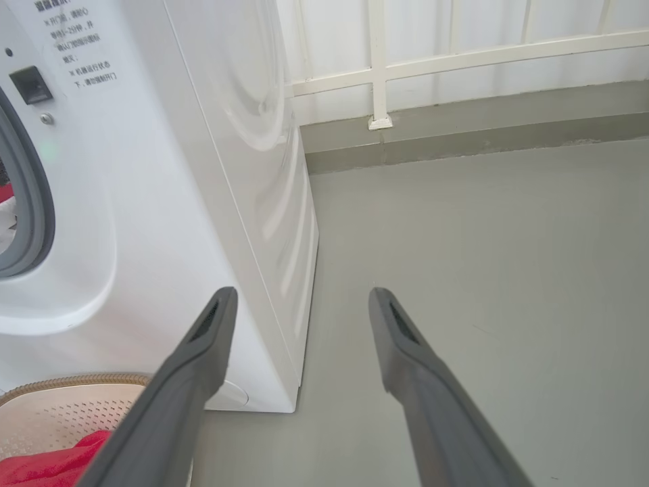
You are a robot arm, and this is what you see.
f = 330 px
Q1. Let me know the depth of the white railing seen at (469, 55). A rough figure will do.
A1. Around 90 cm

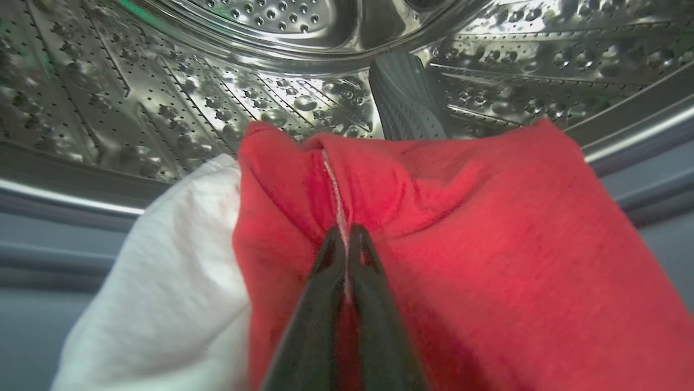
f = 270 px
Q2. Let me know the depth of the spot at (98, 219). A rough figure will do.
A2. Around 13 cm

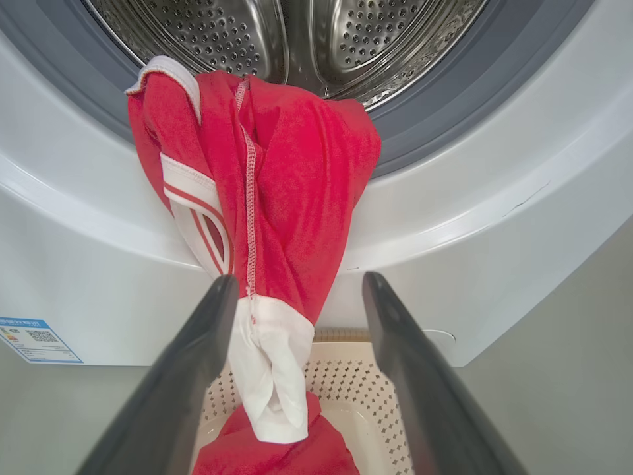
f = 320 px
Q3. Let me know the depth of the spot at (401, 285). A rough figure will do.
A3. Around 30 cm

